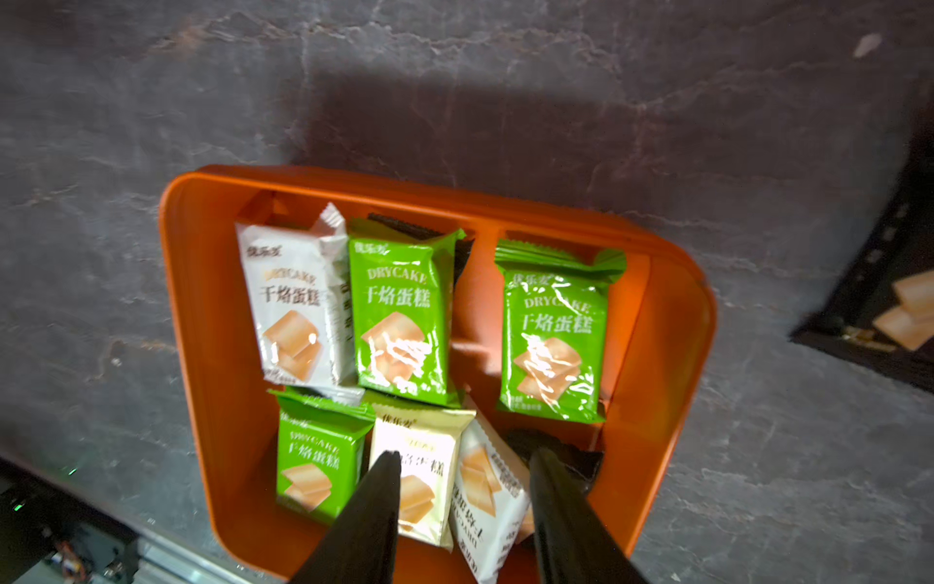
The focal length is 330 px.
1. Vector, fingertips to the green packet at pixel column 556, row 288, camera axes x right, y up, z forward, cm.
(4.2, 5.0, 5.1)
